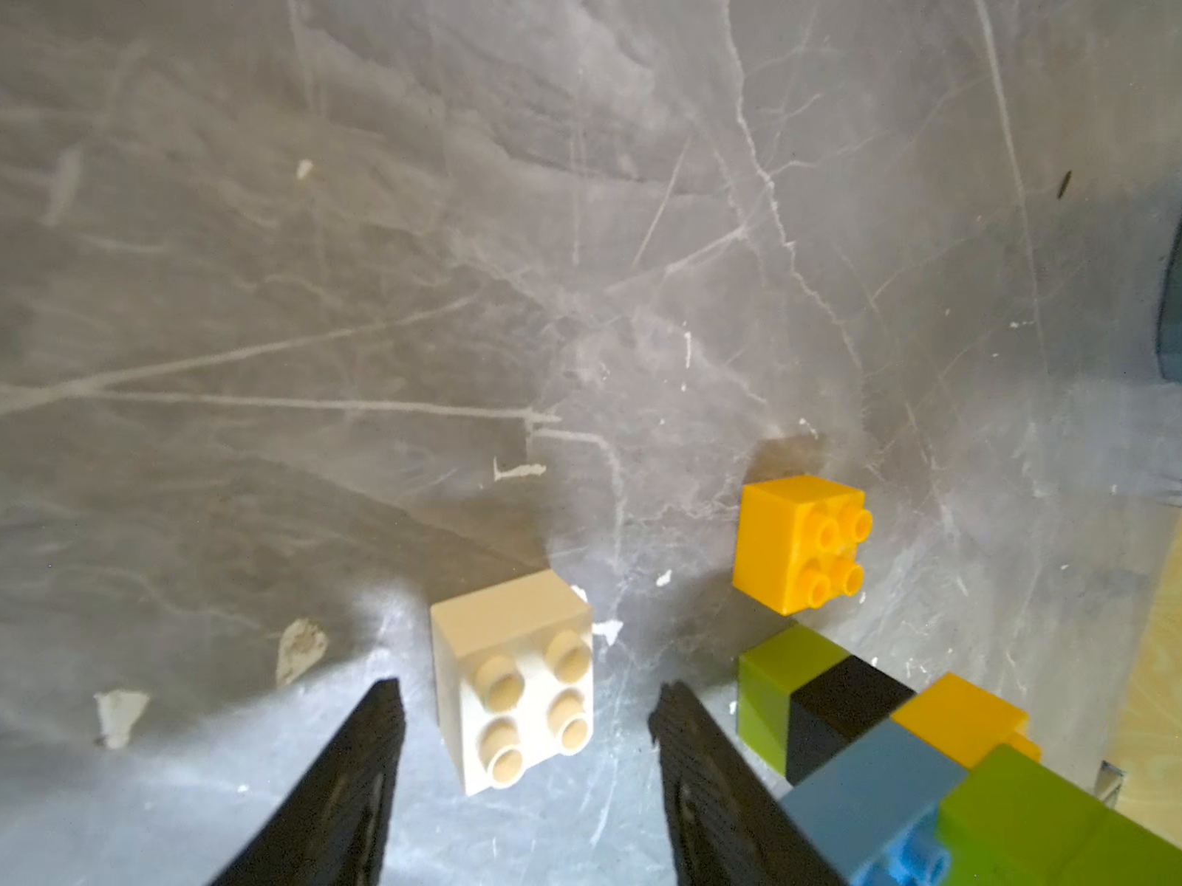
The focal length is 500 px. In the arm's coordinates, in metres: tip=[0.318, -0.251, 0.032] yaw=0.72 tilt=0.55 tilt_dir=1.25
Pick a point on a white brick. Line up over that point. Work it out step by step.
White brick: at (516, 681)
Spot straight below the gripper: (511, 697)
Offset right in the picture ≈ 0.002 m
Offset up in the picture ≈ 0.002 m
Picture right, in the arm's axes = (cos(yaw), sin(yaw)) = (cos(0.72), sin(0.72)) = (0.752, 0.659)
Picture up, in the arm's axes = (-sin(yaw), cos(yaw)) = (-0.659, 0.752)
Move = offset right × picture right + offset up × picture up = 0.002 × (0.752, 0.659) + 0.002 × (-0.659, 0.752) = (0.000, 0.003) m
New position = tip + move = (0.318, -0.251) + (0.000, 0.003) = (0.318, -0.248) m
Distance to move = √(0.000² + 0.003²) = 0.003 m
Lined up before the move (within 0.02 m)? 0.003 < 0.02, so yes
